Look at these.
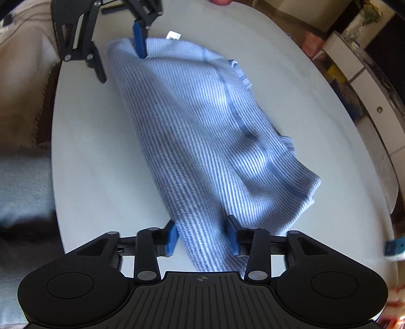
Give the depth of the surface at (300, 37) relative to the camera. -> Approximately 1516 mm.
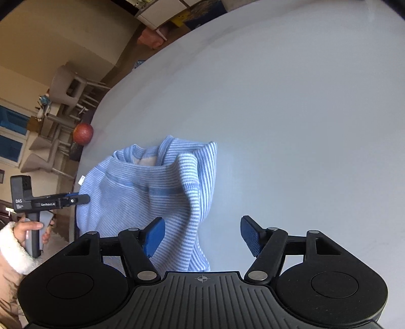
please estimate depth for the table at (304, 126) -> I'd estimate 175 mm.
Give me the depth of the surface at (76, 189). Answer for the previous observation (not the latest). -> Its depth is about 174 mm.
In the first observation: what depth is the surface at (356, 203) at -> Looks like 281 mm.
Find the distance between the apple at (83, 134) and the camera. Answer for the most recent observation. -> That's 535 mm.
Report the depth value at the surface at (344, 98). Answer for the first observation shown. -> Somewhere near 871 mm.
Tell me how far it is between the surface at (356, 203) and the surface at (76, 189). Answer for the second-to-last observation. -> That's roughly 451 mm.
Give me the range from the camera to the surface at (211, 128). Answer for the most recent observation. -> 249 mm or so.
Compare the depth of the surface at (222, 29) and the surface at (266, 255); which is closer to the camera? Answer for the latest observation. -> The closer one is the surface at (266, 255).
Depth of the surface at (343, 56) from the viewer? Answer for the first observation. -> 1034 mm.
